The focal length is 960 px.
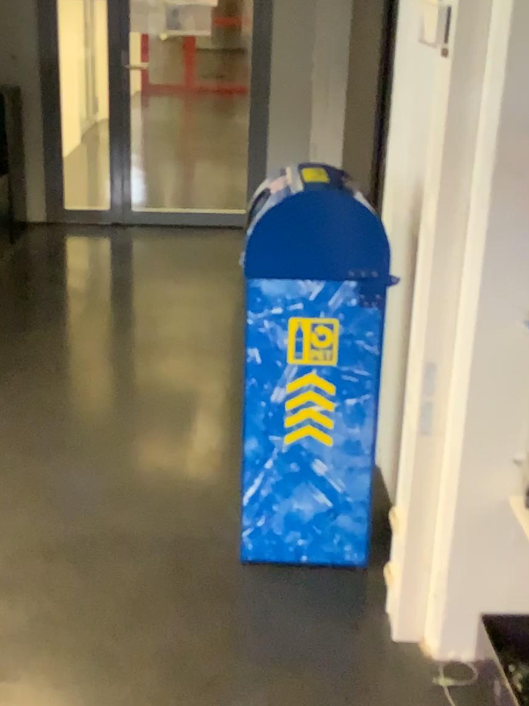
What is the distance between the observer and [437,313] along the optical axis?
7.20 feet

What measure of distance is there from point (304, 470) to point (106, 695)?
2.55ft

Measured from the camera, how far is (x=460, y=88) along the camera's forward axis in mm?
2127

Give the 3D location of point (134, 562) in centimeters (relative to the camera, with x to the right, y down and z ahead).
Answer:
(-37, 59, 274)

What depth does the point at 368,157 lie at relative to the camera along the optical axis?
424 centimetres

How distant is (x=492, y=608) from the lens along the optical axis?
7.75 ft

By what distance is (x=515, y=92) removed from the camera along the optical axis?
1944 millimetres

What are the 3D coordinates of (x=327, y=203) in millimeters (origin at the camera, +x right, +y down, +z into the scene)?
(158, -375, 2412)

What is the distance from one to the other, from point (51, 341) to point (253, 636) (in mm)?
2189

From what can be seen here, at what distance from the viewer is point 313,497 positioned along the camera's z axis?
2.68m

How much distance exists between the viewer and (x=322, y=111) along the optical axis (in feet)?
16.2

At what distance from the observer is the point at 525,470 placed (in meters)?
2.13

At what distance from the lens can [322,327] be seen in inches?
98.3

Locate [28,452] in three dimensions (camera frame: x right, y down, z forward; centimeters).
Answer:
(-82, 34, 332)

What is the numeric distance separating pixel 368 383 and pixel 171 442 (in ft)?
3.56

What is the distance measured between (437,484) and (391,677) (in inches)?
18.6
